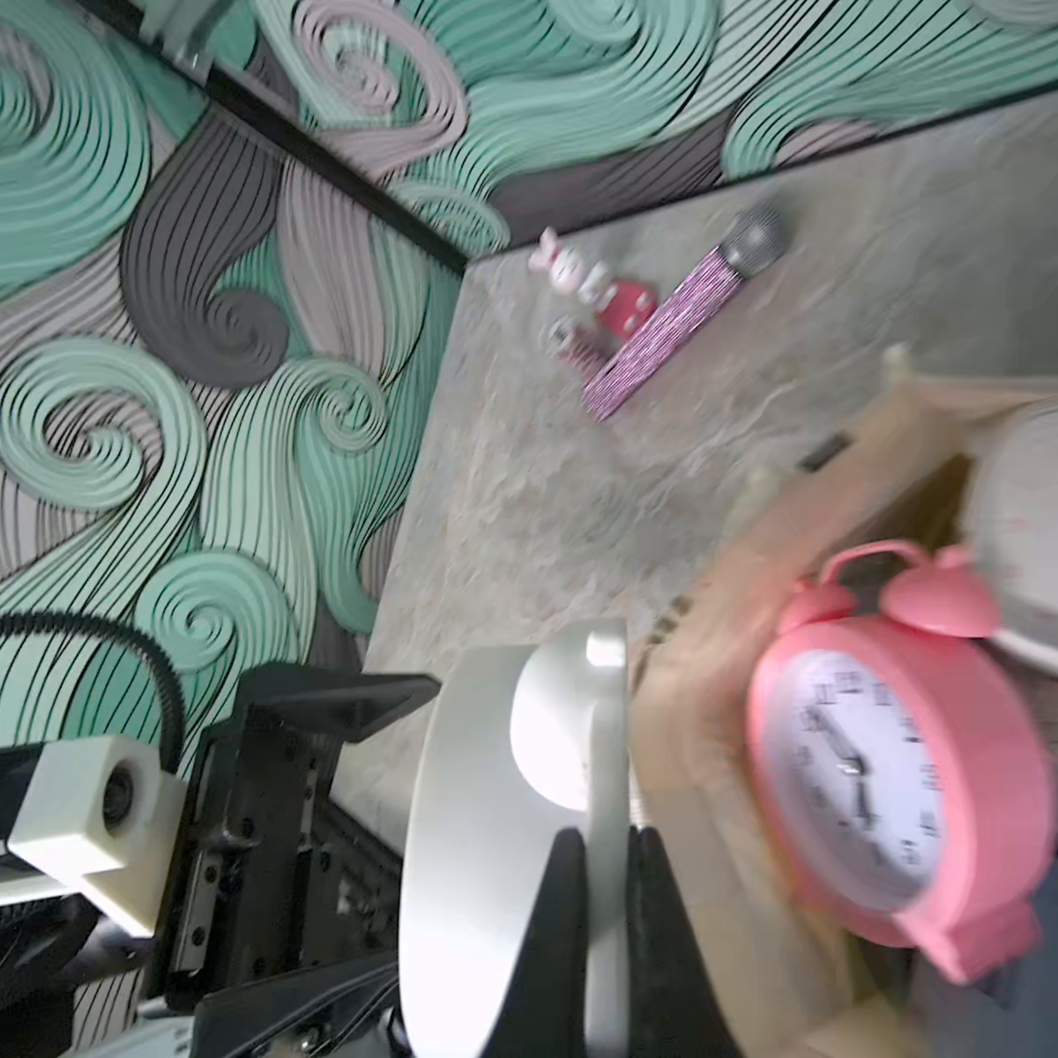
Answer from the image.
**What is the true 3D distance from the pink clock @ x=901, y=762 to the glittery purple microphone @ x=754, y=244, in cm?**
43.5 cm

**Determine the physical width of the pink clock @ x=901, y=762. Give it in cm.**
10.6 cm

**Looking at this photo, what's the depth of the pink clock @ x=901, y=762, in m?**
0.207 m

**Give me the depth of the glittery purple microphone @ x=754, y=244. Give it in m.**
0.518 m

